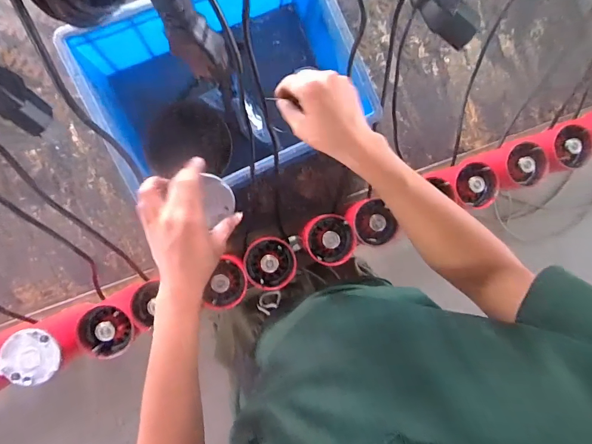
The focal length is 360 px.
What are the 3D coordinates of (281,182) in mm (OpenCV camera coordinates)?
(-27, -74, 685)

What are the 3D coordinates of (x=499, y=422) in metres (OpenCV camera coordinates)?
(0.143, 0.140, 0.247)

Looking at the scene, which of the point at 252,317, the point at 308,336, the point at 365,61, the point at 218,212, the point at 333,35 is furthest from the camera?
the point at 365,61

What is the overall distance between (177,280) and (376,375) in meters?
0.246

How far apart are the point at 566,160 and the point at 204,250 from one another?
61.6cm

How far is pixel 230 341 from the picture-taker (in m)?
0.659

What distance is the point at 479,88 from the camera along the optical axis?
76.7cm

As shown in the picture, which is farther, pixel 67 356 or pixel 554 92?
pixel 554 92

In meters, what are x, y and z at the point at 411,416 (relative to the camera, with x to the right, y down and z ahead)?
(0.093, 0.156, 0.286)

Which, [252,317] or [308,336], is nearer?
[308,336]

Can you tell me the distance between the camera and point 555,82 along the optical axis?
789 millimetres

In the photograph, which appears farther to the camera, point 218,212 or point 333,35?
point 333,35

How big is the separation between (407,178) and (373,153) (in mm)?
52

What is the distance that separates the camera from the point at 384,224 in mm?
557

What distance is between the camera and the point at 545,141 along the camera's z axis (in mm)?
614

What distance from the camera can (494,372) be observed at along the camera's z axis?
10.52 inches

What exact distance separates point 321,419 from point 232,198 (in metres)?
0.290

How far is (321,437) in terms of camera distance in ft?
1.065

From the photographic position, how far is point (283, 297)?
0.629 m

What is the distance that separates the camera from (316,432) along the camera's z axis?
0.331m

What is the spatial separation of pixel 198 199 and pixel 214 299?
0.179 meters

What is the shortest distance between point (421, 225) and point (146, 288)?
407 mm

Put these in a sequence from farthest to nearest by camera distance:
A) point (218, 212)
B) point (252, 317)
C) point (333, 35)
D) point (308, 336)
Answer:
point (252, 317)
point (333, 35)
point (218, 212)
point (308, 336)
